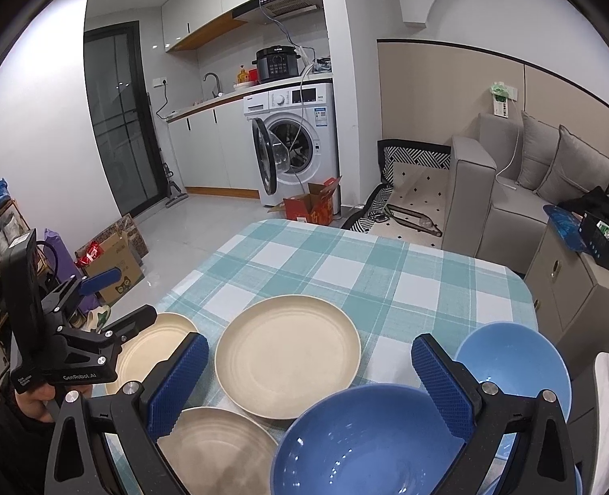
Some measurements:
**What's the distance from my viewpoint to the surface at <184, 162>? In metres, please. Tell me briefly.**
The surface at <184, 162> lies at roughly 2.230 metres from the camera.

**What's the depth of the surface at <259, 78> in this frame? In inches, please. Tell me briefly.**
The z-distance from the camera to the surface at <259, 78> is 54.0 inches.

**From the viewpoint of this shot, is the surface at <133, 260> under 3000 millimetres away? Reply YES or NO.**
YES

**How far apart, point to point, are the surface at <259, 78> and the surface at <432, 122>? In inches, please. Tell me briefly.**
The estimated distance from the surface at <432, 122> to the surface at <259, 78> is 47.6 inches.

